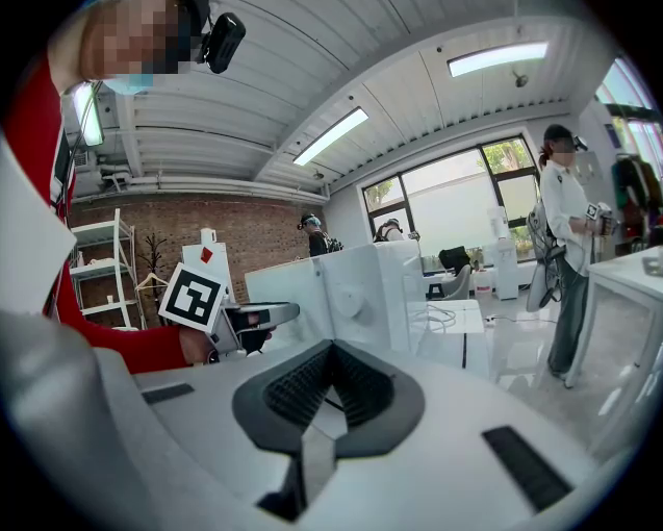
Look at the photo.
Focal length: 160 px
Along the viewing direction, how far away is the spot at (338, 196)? 356cm
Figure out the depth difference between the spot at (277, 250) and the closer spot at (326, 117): 134cm
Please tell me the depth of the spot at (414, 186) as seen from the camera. 268cm
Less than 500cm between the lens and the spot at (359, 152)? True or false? true
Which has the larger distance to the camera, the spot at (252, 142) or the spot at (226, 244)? the spot at (226, 244)
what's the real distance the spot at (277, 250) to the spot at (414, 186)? 295cm
